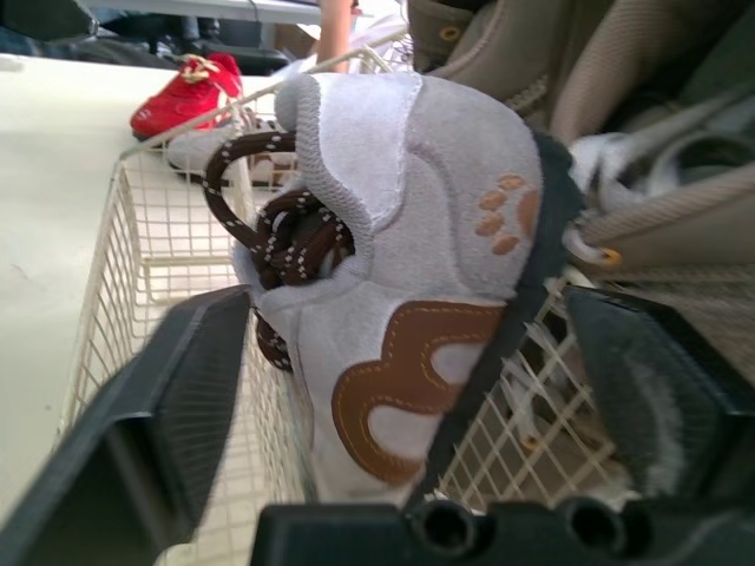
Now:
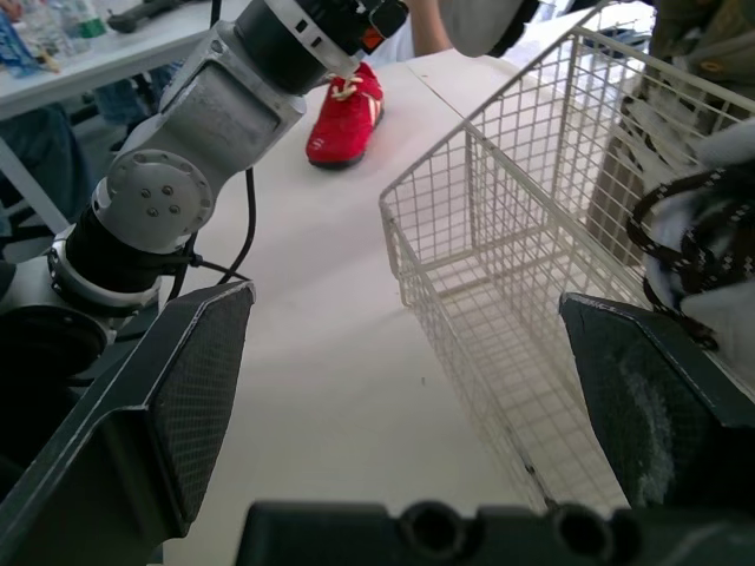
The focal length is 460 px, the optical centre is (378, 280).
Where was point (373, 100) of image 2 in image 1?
[225, 95]
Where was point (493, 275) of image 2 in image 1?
hidden
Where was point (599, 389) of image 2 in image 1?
on the gripper
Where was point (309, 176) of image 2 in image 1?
[123, 142]
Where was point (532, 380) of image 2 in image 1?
hidden
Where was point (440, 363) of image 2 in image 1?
hidden
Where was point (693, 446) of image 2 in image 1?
on the gripper
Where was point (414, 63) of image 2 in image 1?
hidden
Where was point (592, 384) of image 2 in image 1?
on the gripper
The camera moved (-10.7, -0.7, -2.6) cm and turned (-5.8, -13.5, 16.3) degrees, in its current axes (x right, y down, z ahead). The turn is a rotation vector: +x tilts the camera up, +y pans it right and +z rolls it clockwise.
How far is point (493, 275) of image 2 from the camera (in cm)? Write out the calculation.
Same point in image 1: hidden, so can't triangulate
Estimated depth: about 37.6 cm
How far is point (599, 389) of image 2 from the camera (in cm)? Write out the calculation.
Same point in image 1: it moves with the camera, so can't triangulate
Estimated depth: about 8.5 cm
